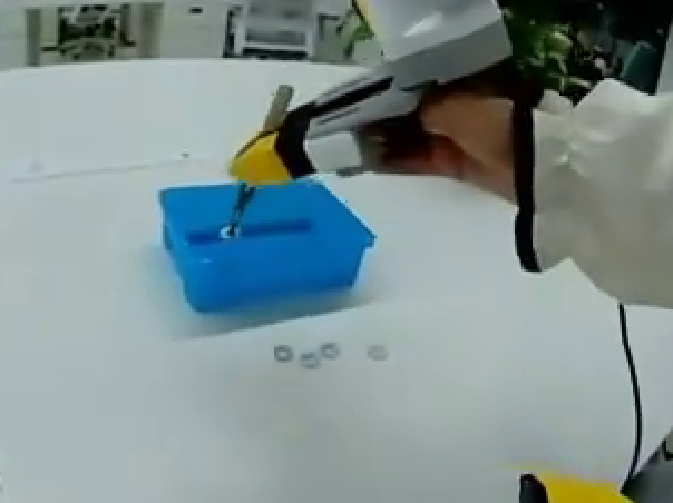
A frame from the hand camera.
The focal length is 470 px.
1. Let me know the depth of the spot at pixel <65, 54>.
The spot at pixel <65, 54> sits about 342.8 centimeters away.
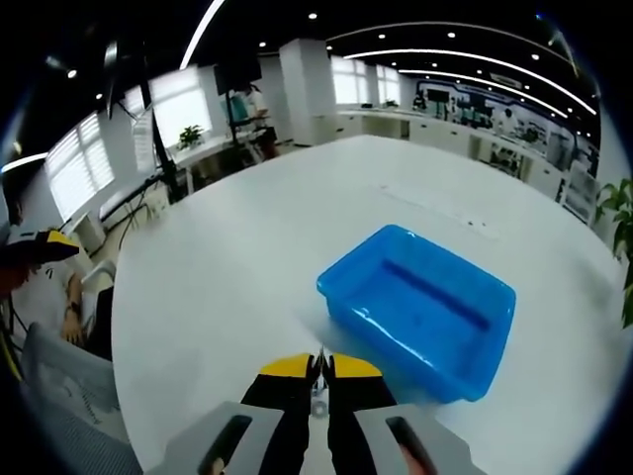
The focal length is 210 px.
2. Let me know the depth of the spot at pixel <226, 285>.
The spot at pixel <226, 285> sits about 25.5 centimeters away.
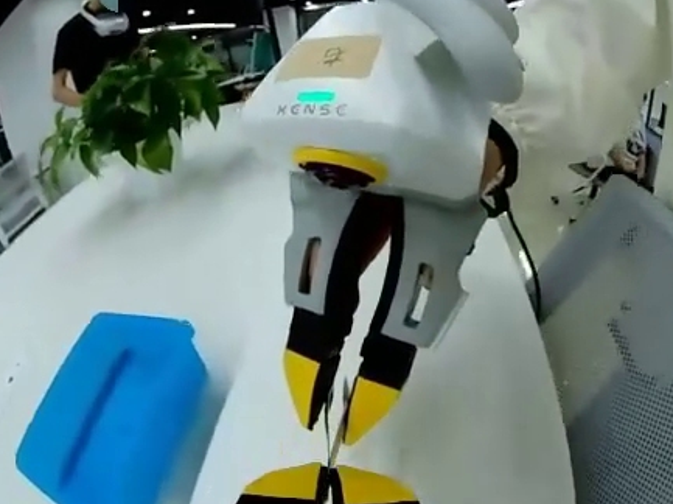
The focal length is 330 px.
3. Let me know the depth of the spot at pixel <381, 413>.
The spot at pixel <381, 413> sits about 13.5 centimeters away.
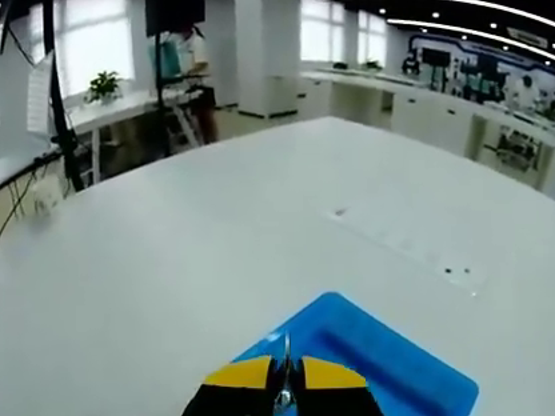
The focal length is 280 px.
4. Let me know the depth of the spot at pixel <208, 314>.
The spot at pixel <208, 314> sits about 28.6 centimeters away.
